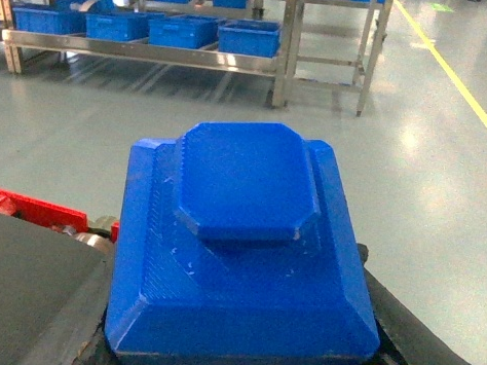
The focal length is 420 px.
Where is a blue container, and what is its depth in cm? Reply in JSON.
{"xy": [240, 298], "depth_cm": 6.2}
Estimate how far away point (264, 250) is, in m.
0.07
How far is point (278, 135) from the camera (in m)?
0.08
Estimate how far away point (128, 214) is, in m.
0.07
